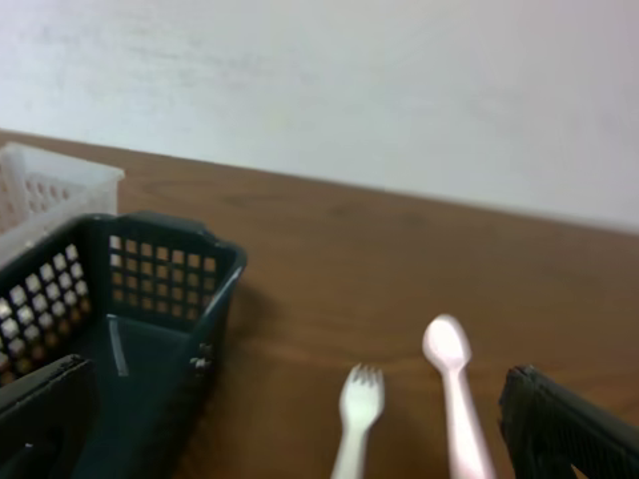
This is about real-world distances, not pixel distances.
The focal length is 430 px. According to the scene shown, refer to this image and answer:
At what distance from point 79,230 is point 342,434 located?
226mm

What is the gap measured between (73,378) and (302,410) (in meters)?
0.226

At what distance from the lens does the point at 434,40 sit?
50.3 cm

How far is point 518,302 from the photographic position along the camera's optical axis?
436 millimetres

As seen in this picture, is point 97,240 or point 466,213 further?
point 466,213

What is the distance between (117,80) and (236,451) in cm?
50.4

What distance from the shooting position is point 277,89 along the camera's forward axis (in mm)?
546

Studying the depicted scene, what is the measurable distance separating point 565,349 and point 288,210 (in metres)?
0.319

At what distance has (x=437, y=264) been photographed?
1.558 feet

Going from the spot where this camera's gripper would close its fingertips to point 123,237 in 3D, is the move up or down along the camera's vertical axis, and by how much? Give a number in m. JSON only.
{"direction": "up", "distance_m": 0.036}

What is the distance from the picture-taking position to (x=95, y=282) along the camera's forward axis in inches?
12.46

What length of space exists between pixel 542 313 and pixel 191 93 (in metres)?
0.483

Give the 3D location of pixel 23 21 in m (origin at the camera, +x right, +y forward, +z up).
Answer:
(-0.382, 0.530, 0.281)

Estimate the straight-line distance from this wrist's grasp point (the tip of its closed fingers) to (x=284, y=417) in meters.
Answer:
0.207

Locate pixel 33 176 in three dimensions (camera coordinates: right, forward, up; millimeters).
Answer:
(-251, 364, 56)

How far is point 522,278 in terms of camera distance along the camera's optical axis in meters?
0.476

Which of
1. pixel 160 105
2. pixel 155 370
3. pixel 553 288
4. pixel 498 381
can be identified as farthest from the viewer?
pixel 160 105

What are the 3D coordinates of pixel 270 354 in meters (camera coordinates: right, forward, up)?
(-0.037, 0.329, -0.088)

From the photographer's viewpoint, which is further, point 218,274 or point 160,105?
point 160,105

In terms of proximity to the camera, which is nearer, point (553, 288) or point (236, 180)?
point (553, 288)

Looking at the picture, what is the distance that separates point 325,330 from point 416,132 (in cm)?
31.7

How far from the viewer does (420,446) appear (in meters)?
0.281

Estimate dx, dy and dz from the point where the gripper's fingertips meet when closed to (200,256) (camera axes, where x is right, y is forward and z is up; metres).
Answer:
(-0.081, 0.215, 0.022)

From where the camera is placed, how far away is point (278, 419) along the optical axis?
281mm

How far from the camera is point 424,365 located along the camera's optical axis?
34.4cm

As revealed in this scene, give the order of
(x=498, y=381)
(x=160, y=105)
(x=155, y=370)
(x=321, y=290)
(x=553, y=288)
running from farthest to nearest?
(x=160, y=105) > (x=553, y=288) > (x=321, y=290) > (x=498, y=381) > (x=155, y=370)

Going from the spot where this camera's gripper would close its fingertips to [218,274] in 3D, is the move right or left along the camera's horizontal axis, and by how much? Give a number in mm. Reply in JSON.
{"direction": "left", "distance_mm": 67}
